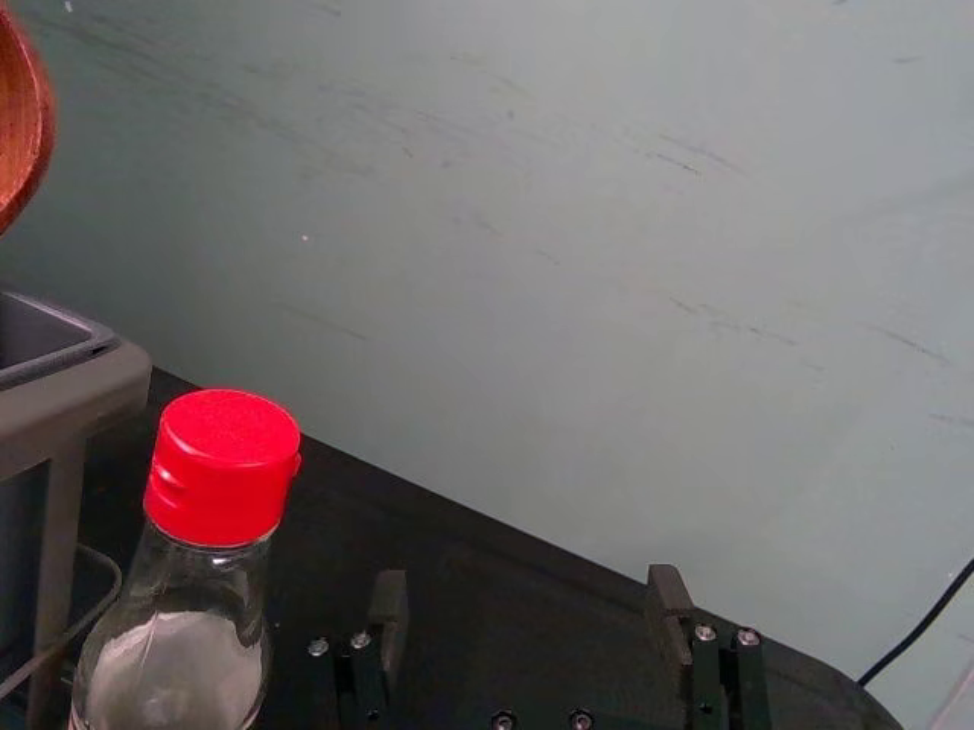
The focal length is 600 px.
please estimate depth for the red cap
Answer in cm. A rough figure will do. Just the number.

12

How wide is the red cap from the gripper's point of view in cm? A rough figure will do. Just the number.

3

